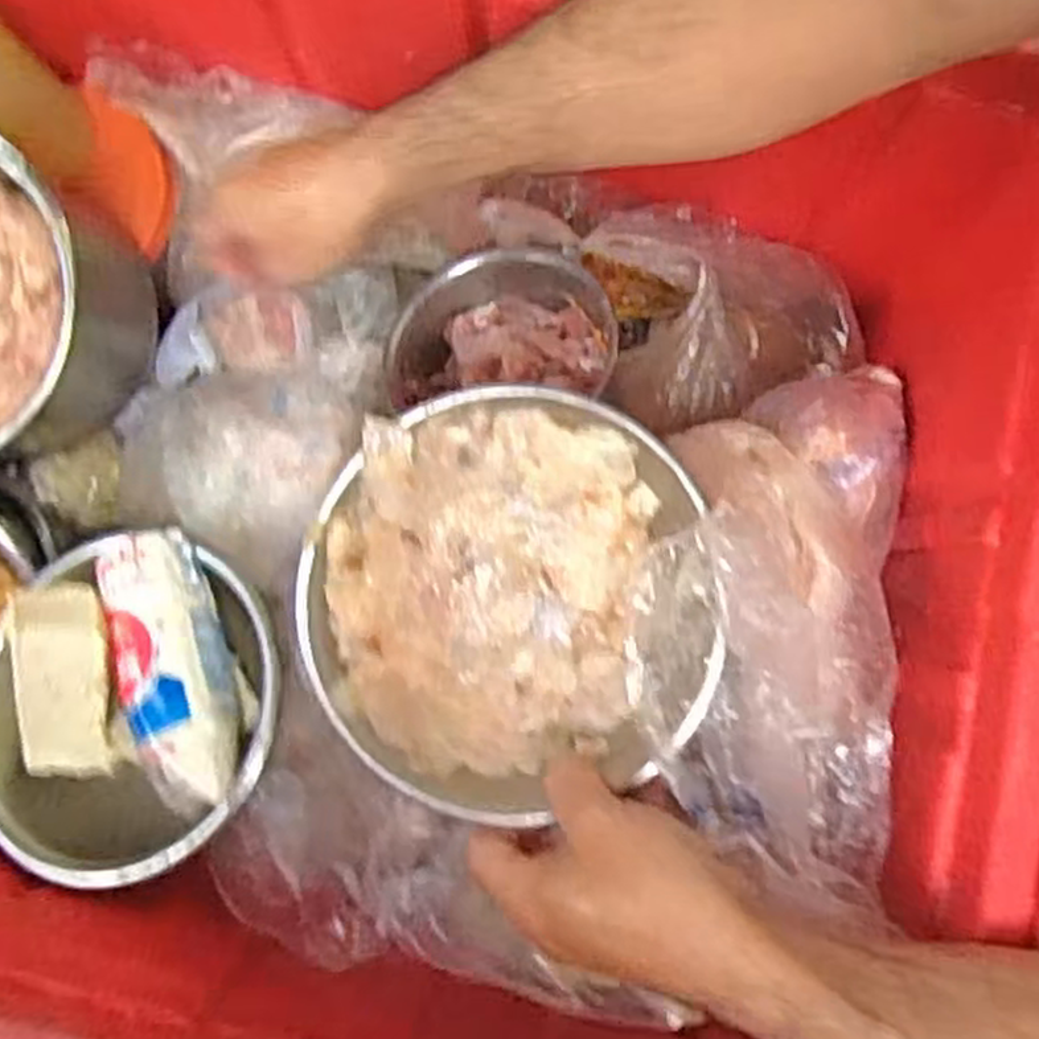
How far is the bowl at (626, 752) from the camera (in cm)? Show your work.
Edges: (512, 383), (512, 833)
Physical span ≈ 18.9 cm
Span in the image = 833 − 383 = 450 px
Focal length ≈ 1000 px
Distance from the camera = focal length × physical span / span in the image = 1000 × 18.9 / 450 = 42.0 cm
